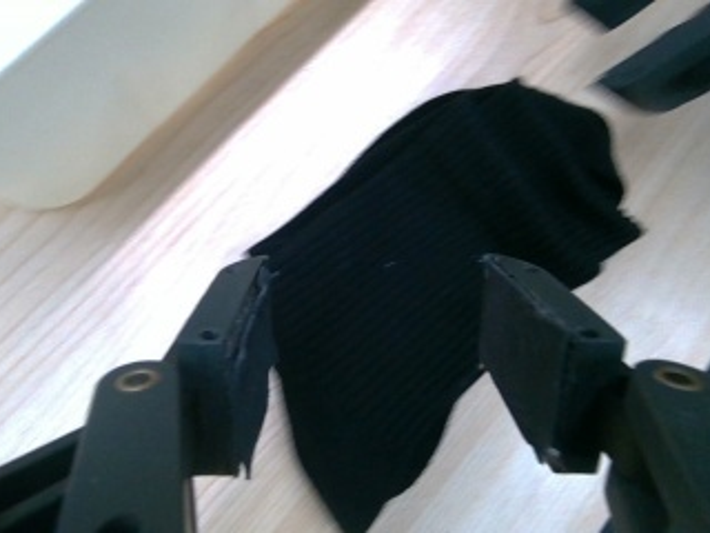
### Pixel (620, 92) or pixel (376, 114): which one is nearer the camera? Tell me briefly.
The nearer to the camera, of pixel (620, 92) and pixel (376, 114), is pixel (620, 92).

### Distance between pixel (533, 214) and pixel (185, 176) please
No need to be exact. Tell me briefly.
The distance from pixel (533, 214) to pixel (185, 176) is 13 centimeters.

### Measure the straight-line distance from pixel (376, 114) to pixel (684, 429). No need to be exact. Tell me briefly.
The distance separating pixel (376, 114) and pixel (684, 429) is roughly 16 centimeters.

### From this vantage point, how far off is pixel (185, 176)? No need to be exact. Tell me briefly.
The range from the camera to pixel (185, 176) is 18 centimeters.

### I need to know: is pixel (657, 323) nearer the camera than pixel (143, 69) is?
No.

